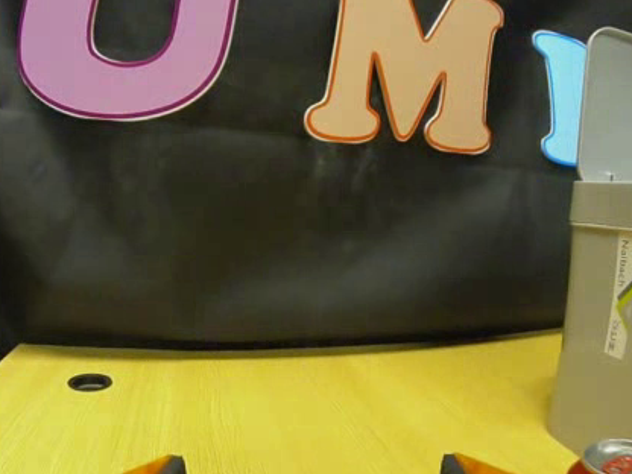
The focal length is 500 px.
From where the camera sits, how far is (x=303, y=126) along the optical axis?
0.571 metres

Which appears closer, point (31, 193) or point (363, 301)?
point (31, 193)

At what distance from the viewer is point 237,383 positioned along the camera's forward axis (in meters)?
0.546

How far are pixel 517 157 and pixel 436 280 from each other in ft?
0.819

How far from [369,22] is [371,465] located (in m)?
0.573

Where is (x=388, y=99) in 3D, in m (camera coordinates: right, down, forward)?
(0.093, -0.202, 0.600)

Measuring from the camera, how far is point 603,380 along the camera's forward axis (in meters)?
0.351

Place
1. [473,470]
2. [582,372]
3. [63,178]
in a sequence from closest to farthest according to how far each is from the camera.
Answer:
[473,470], [582,372], [63,178]

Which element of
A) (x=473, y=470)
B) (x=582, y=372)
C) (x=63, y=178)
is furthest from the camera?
(x=63, y=178)

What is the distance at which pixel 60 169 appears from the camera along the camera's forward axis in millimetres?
503

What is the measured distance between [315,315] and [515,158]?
0.402 metres

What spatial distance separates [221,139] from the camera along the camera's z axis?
0.544m

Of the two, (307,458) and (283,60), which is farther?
(283,60)

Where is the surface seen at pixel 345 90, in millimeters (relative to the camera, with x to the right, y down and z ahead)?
(37, -207, 577)

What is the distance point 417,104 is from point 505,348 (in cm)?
43.7

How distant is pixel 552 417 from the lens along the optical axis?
1.362 feet

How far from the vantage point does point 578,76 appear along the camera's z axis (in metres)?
0.721

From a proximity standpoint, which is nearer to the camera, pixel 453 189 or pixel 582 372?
pixel 582 372

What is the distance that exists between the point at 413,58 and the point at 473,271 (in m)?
0.355

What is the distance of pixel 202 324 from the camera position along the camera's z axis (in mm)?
609

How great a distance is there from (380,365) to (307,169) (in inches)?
12.15

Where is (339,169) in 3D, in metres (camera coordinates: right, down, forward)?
(0.030, -0.096, 0.603)

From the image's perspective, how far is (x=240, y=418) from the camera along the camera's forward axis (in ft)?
1.488
